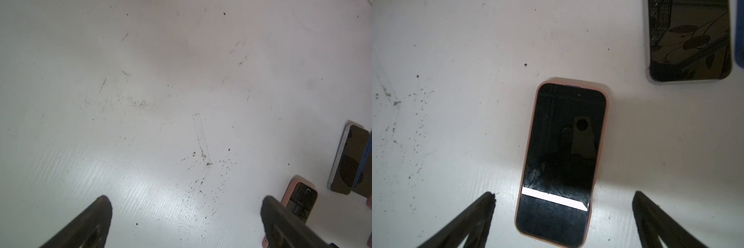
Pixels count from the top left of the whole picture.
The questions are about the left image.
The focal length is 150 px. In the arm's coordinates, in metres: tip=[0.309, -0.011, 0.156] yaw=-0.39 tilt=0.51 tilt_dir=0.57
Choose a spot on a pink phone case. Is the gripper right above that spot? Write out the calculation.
Pink phone case: pixel (288, 194)
Going straight down, the gripper lands at: (155, 148)
Gap right in the picture ≈ 0.258 m
Gap up in the picture ≈ -0.105 m
Picture right, in the arm's axes = (cos(yaw), sin(yaw)) = (cos(-0.39), sin(-0.39)) = (0.925, -0.380)
Picture up, in the arm's axes = (-sin(yaw), cos(yaw)) = (0.380, 0.925)
Move = gap right * picture right + gap up * picture up = 0.258 * (0.925, -0.380) + (-0.105) * (0.380, 0.925) = (0.199, -0.195) m
New position = tip + move = (0.309, -0.011) + (0.199, -0.195) = (0.508, -0.206) m
Distance to move = sqrt(0.199^2 + (-0.195)^2) = 0.279 m
Lined up (within 0.02 m)? 0.279 >= 0.02, so no
